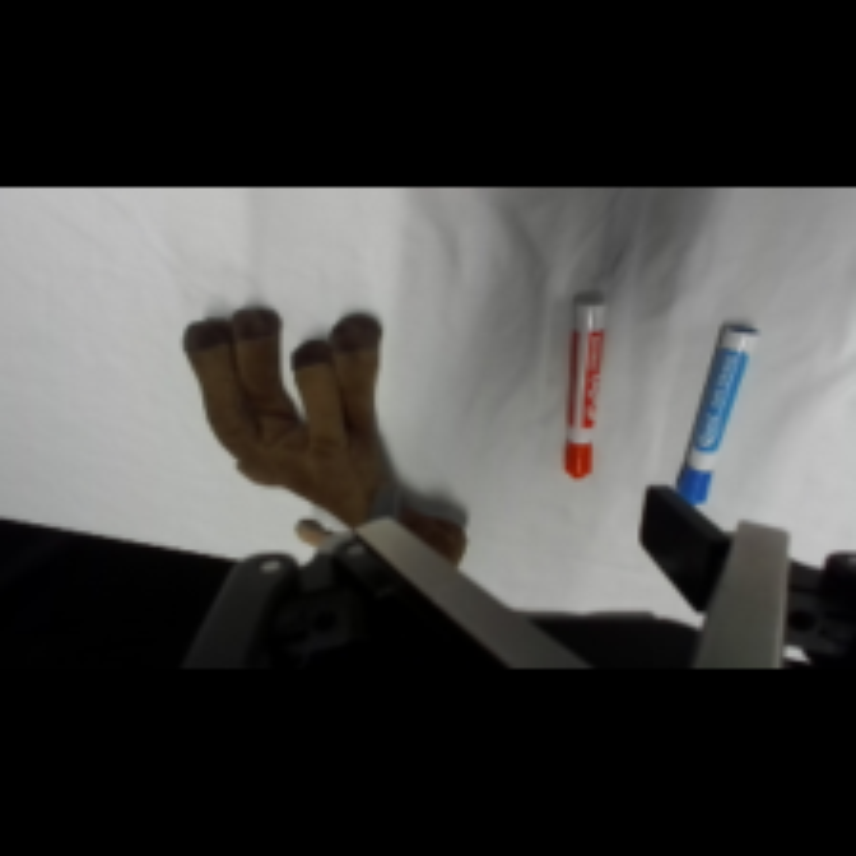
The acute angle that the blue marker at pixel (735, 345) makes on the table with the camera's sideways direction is 87 deg.
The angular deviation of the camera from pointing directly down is 24 deg.
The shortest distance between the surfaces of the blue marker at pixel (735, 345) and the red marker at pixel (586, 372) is 6.1 cm.
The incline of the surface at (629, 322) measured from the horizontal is 0 deg.
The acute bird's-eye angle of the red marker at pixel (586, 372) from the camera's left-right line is 87 deg.
